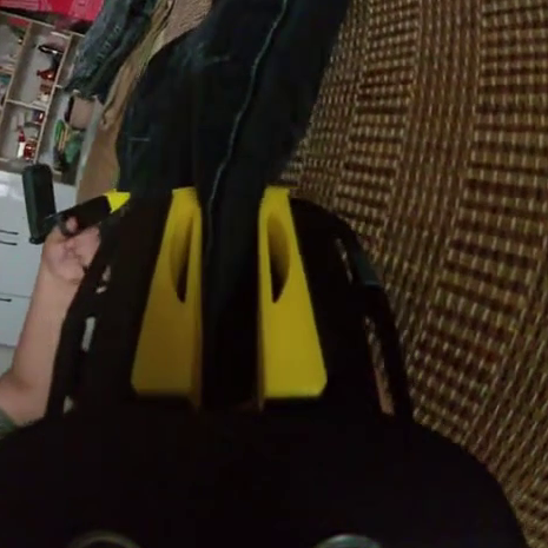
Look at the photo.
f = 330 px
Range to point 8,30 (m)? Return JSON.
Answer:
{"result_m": 1.841}
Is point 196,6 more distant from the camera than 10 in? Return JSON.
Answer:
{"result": true}
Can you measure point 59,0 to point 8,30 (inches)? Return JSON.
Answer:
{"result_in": 26.1}
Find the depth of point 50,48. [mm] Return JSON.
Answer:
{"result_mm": 2067}
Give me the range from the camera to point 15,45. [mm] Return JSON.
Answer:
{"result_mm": 1931}
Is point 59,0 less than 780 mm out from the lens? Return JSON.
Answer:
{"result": false}
